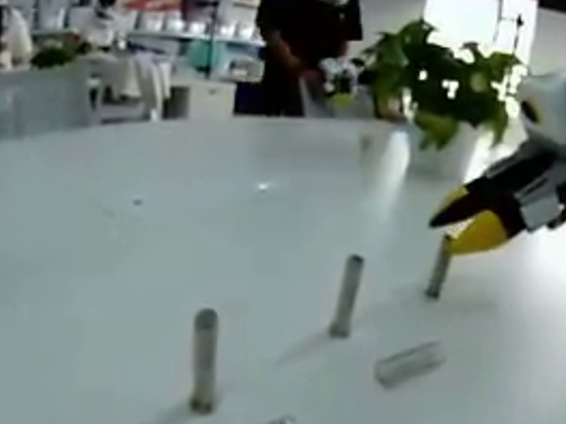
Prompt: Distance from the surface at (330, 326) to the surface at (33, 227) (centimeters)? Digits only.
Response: 34.0

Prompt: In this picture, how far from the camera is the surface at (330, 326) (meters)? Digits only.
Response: 0.322

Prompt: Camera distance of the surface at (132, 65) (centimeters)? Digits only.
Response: 266.8

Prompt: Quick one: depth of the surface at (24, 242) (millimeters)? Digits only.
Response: 409

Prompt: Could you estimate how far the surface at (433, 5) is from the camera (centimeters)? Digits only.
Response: 542.0

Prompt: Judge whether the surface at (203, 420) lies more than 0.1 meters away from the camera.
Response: Yes

